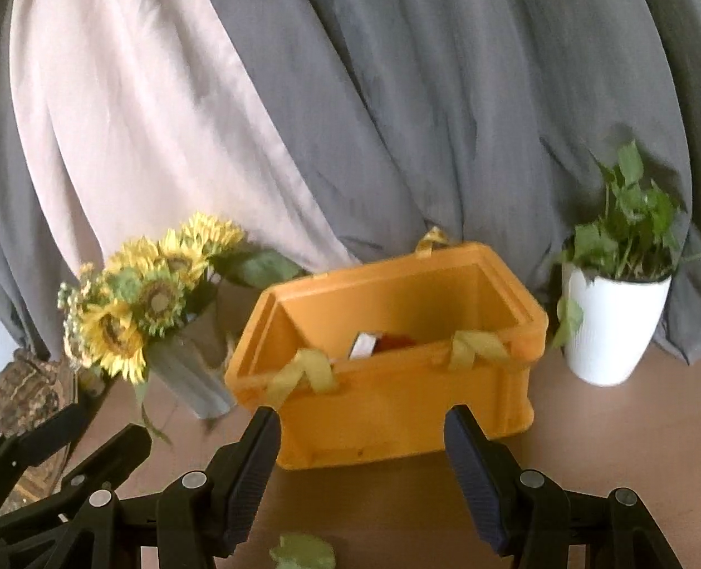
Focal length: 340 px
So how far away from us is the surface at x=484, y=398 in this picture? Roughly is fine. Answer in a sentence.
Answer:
It's 30 centimetres away.
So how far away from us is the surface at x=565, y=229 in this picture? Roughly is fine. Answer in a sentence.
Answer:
It's 44 centimetres away.
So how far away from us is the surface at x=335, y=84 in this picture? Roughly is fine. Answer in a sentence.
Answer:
It's 34 centimetres away.
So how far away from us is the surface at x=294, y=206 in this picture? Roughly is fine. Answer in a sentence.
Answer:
It's 48 centimetres away.
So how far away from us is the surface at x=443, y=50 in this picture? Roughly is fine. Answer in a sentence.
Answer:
It's 34 centimetres away.
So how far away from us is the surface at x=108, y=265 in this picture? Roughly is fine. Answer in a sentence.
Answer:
It's 37 centimetres away.
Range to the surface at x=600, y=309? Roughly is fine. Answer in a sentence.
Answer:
The surface at x=600, y=309 sits about 28 centimetres away.
